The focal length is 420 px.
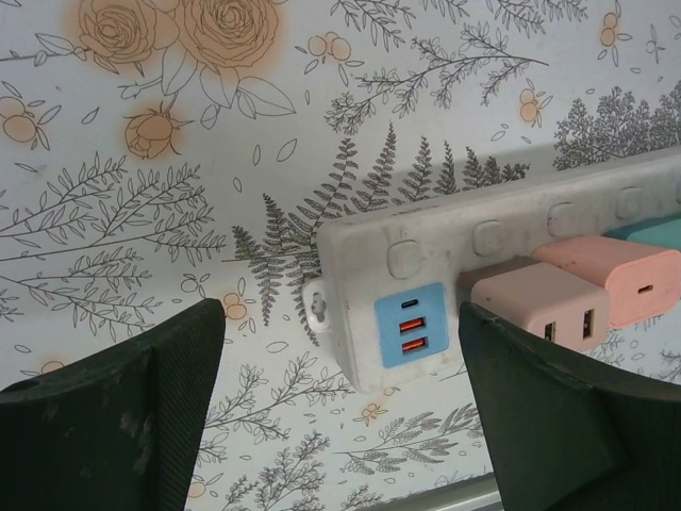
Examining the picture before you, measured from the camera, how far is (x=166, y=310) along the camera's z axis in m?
0.184

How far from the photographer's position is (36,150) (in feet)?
0.517

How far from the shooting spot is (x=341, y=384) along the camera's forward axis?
0.217 meters

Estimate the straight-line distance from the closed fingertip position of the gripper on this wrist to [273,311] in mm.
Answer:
58

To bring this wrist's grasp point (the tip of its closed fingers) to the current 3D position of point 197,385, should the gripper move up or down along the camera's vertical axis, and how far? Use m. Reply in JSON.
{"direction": "down", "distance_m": 0.019}

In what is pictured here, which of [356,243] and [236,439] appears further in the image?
[236,439]

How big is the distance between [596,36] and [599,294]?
15.1 cm

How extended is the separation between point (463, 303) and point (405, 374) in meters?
0.061

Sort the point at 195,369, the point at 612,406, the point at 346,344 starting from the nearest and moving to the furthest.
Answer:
the point at 612,406 → the point at 195,369 → the point at 346,344

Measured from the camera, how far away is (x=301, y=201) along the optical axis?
19.1 centimetres

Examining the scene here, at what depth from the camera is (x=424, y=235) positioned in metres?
0.179

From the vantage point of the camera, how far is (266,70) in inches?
6.91

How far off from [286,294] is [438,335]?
0.073 meters

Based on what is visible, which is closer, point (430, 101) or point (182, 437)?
point (182, 437)

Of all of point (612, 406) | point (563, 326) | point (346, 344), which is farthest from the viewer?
point (346, 344)

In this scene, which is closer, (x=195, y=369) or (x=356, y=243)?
(x=195, y=369)

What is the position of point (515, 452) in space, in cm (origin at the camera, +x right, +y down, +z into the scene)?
(4.3, 4.7, 9.9)

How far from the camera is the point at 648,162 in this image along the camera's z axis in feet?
0.687

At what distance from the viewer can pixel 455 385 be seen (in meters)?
0.239

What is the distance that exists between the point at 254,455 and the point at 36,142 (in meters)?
0.170

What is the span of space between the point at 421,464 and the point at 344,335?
0.117 meters

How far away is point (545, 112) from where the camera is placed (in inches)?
8.64

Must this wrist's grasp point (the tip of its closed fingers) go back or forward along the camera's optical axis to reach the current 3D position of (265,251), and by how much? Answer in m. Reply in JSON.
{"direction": "forward", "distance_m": 0.042}

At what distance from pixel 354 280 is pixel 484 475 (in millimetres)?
180

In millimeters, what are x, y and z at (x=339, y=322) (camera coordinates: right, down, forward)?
(2, 29, 185)

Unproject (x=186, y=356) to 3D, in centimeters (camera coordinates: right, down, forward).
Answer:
(-4.1, 2.8, 11.5)

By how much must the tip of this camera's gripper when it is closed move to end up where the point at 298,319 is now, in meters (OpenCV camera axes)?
(-0.020, 0.012, 0.053)
